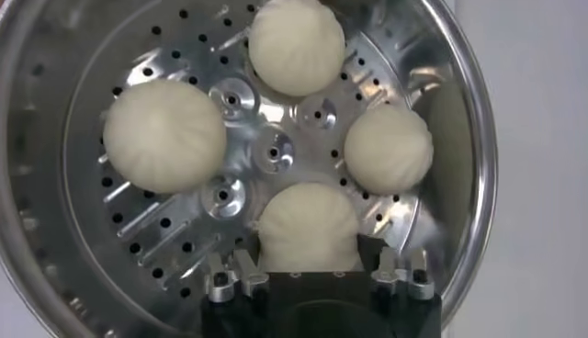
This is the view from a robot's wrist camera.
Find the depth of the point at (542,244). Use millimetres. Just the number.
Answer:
374
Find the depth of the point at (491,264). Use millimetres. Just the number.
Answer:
391
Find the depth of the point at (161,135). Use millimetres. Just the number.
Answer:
173
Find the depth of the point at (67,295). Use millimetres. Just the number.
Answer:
141
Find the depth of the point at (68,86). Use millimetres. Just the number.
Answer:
188
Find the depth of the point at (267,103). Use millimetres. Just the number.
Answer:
241
